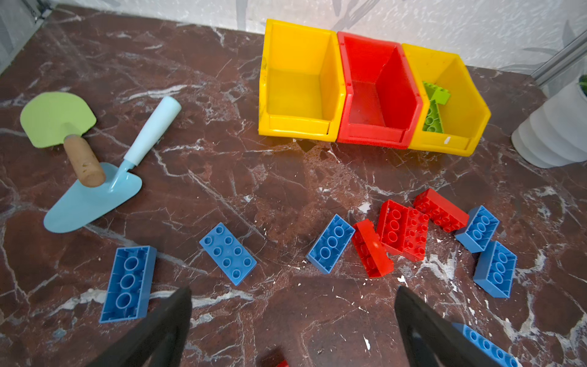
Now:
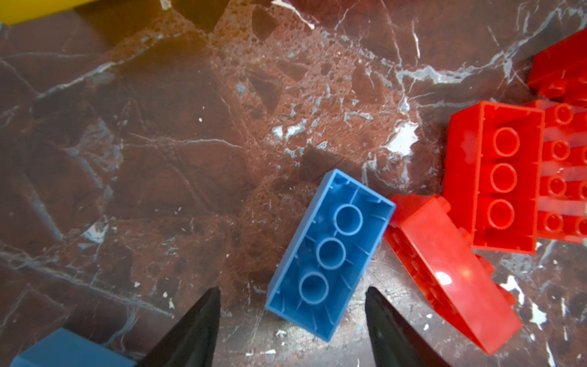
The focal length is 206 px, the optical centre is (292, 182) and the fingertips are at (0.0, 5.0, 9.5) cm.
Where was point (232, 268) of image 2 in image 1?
[292, 228]
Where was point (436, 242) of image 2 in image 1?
[368, 232]
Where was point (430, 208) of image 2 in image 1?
[368, 223]
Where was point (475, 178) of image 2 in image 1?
[384, 221]
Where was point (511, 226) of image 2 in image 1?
[396, 242]
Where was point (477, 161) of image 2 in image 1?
[385, 215]
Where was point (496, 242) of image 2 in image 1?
[390, 245]
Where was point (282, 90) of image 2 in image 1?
[324, 176]
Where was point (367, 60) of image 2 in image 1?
[355, 177]
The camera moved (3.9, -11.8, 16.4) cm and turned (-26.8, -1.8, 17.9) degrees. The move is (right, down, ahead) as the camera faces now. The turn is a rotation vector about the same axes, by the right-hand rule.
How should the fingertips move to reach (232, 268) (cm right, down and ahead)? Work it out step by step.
Same point in image 1: (292, 228)
Lens distortion: small
Corrected for the turn = (292, 228) rotated by (26.8, 1.8, -17.9) degrees = (297, 128)
Disparity in y = 128 - 268 = -140 px
Pixels from centre = 128 - 182 = -54 px
Depth = (focal length * move down - pixels from centre * move ahead) / disparity = (206 * (-11.8) - (-54) * 16.4) / (-140) = (-2430.8 - (-885.6)) / (-140) = -1545.2 / (-140) = 11.0 cm
Right of the camera ≈ -3.2 cm
Down from the camera ≈ 4.3 cm
From the fingertips = (right, down, depth) - fingertips = (-3.2, 4.3, 11.0) - (0.0, 5.0, 9.5) = (-3.2, -0.7, 1.5) cm
Is that point where the fingertips would close? no
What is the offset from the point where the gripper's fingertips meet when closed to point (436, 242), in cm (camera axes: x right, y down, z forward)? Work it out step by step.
Same point in image 1: (368, 232)
Lens distortion: small
Corrected for the turn = (368, 232) rotated by (26.8, 1.8, -17.9) degrees = (374, 107)
Disparity in y = 107 - 242 = -135 px
Pixels from centre = 107 - 182 = -75 px
Depth = (focal length * move down - pixels from centre * move ahead) / disparity = (206 * (-11.8) - (-75) * 16.4) / (-135) = (-2430.8 - (-1230)) / (-135) = -1200.8 / (-135) = 8.9 cm
Right of the camera ≈ 6.3 cm
Down from the camera ≈ 2.4 cm
From the fingertips = (right, down, depth) - fingertips = (6.3, 2.4, 8.9) - (0.0, 5.0, 9.5) = (6.3, -2.6, -0.6) cm
Is that point where the fingertips would close? no
